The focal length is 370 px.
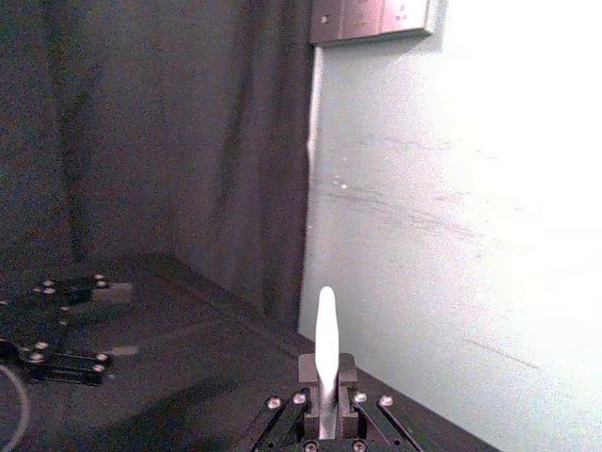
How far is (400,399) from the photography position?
0.412 meters

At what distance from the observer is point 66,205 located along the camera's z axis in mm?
674

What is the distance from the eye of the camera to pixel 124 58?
650 millimetres

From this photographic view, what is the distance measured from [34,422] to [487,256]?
645 millimetres

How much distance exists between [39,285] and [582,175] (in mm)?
673

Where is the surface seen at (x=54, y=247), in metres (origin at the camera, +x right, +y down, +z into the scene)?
(-0.460, 0.038, 0.686)

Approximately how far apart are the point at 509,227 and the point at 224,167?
560 millimetres

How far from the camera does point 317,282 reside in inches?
35.35

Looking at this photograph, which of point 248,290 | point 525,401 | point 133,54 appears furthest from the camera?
point 248,290

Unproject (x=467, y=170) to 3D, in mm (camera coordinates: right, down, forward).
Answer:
(284, -95, 630)

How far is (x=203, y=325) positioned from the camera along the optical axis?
539 millimetres

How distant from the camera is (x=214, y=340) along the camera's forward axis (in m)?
0.503

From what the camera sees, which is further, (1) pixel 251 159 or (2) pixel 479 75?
(1) pixel 251 159

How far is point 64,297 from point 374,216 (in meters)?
0.578

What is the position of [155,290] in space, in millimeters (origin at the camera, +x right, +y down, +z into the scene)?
(-250, 110, 637)

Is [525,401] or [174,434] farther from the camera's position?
[525,401]

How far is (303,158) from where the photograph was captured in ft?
2.721

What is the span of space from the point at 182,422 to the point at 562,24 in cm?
69.6

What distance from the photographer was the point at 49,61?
59.0 cm

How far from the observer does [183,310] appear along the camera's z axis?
0.579 m

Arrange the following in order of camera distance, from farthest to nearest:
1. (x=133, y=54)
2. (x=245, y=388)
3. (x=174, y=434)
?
(x=133, y=54), (x=245, y=388), (x=174, y=434)

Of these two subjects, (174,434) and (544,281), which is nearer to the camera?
(174,434)

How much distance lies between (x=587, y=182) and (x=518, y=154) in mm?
98
